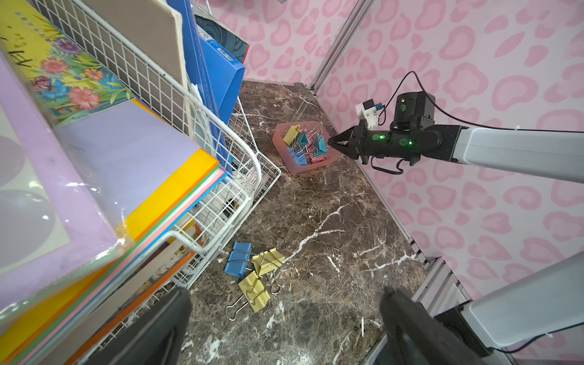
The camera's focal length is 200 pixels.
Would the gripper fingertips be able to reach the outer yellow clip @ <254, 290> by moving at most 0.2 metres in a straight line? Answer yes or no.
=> No.
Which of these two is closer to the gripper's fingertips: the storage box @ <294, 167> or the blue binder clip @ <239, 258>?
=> blue binder clip
